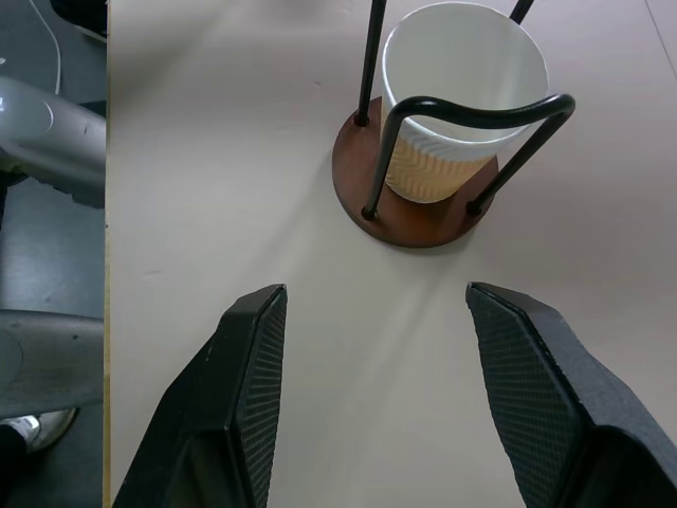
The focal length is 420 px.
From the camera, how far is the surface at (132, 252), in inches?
9.9 in, roughly.
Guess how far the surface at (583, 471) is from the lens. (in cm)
Around 6.1 cm.
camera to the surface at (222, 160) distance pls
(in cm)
Roughly 26.9 cm from the viewpoint.
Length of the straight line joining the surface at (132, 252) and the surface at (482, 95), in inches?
roughly 8.6 in
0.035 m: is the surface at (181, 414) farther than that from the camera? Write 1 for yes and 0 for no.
1
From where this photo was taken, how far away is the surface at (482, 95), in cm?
It's roughly 22.1 cm from the lens.
